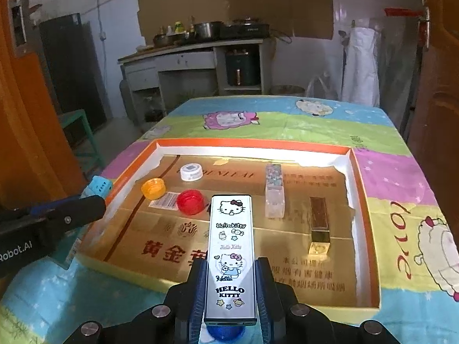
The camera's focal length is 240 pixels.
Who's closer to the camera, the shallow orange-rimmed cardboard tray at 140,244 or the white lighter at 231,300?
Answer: the white lighter
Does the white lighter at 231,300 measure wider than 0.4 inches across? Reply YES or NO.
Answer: YES
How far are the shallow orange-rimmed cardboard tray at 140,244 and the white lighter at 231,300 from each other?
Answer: approximately 17 centimetres
